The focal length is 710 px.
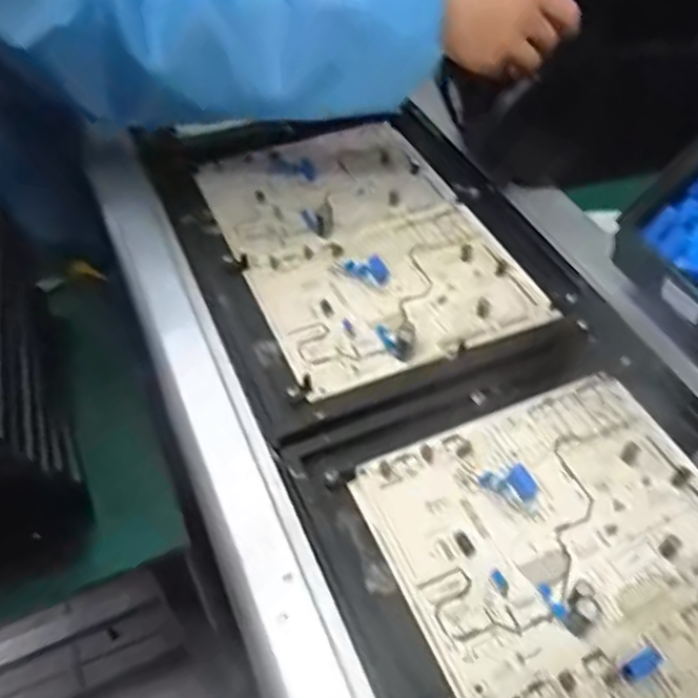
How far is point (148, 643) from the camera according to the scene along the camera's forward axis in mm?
1113

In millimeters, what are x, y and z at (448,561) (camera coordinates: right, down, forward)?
(55, 118, 391)

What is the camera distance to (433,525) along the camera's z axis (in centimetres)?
40.6

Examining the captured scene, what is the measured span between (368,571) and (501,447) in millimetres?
118

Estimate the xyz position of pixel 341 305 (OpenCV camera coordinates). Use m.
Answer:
(-0.006, -0.033, 0.534)

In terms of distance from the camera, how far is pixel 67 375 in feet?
2.131

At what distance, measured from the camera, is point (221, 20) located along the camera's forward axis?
519 mm

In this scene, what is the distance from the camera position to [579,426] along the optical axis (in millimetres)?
454

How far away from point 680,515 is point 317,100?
39.1cm

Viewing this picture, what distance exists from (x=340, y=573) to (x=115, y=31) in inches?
15.87

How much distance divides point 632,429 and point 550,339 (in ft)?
0.280

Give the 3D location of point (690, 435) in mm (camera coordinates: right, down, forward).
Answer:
(215, 55, 445)

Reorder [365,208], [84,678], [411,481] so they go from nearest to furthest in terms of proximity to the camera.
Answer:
1. [411,481]
2. [365,208]
3. [84,678]

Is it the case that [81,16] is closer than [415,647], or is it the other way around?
[415,647]

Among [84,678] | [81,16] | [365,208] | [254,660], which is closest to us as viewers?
[254,660]

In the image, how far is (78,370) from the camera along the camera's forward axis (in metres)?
0.656

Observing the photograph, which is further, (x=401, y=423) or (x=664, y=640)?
(x=401, y=423)

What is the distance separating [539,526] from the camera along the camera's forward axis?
1.331ft

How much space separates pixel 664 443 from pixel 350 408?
19.7 cm

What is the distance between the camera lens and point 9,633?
1013mm

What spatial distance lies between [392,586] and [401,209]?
0.334m

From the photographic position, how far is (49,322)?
2.336ft

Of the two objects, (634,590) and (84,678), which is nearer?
(634,590)
